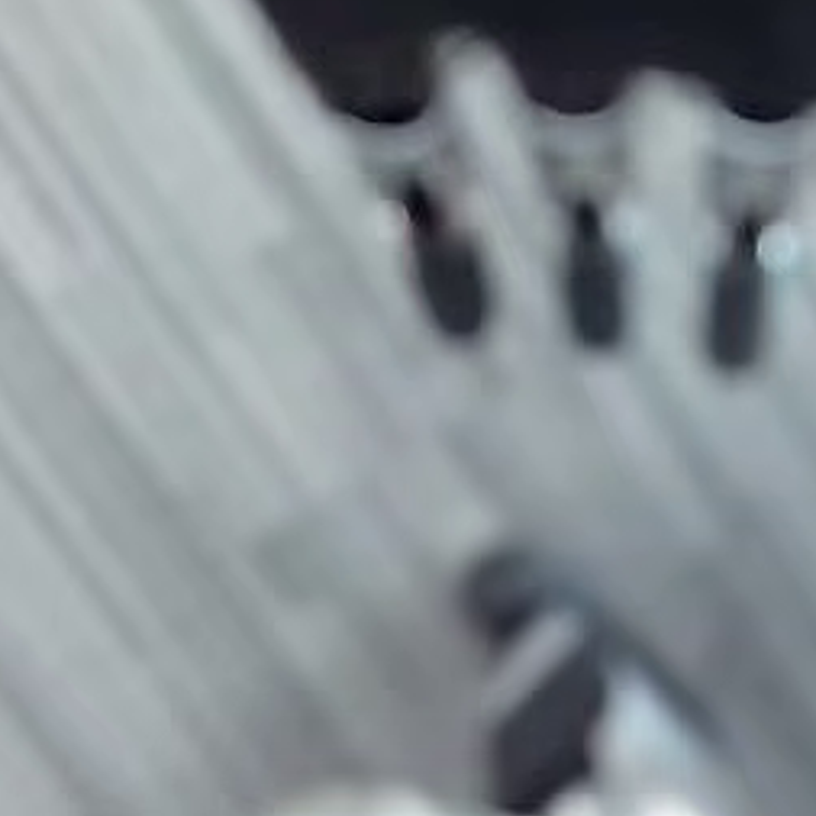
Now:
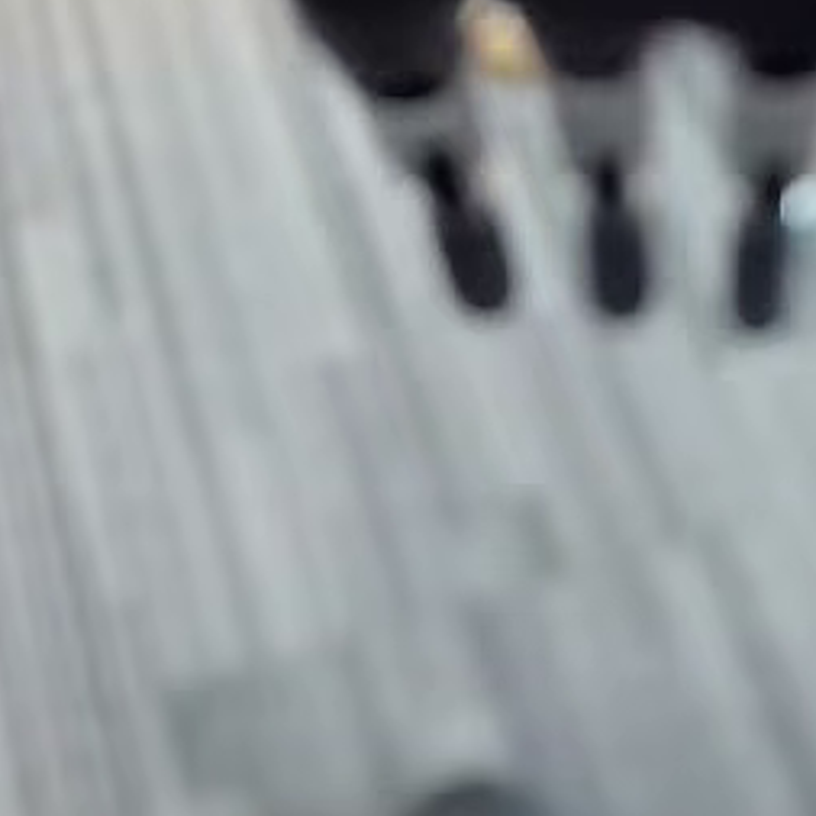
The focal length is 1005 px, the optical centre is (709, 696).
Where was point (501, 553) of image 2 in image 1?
[449, 376]
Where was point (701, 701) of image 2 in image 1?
[628, 457]
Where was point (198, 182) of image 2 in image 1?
[87, 96]
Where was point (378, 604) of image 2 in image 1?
[373, 439]
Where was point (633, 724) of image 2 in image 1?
[585, 486]
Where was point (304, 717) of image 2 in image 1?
[352, 538]
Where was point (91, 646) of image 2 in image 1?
[179, 523]
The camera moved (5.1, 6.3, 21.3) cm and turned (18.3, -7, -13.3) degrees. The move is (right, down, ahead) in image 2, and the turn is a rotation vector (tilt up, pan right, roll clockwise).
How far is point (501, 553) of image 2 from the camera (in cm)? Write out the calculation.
In image 1: (449, 376)
Lens distortion: small
Corrected for the turn = (449, 376) rotated by (-18.3, 7, 13.3) degrees = (625, 675)
Parallax in x = 625 − 501 = 124 px
Pixels from centre = 625 − 709 = -84 px
Depth = (focal length × move right − pixels from centre × move ahead) ÷ parallax = (1005 × 5.1 − (-84) × 21.3) ÷ 124 = (5125.5 − (-1789.2)) ÷ 124 = 6914.7 ÷ 124 = 55.8 cm
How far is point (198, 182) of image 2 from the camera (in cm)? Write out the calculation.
In image 1: (87, 96)
Lens distortion: small
Corrected for the turn = (87, 96) rotated by (-18.3, 7, 13.3) degrees = (403, 403)
Parallax in y = 403 − 182 = 221 px
Pixels from centre = 403 − 696 = -293 px
Depth = (focal length × move down − pixels from centre × move ahead) ÷ parallax = (1005 × 6.3 − (-293) × 21.3) ÷ 221 = (6331.5 − (-6240.9)) ÷ 221 = 12572.4 ÷ 221 = 56.9 cm
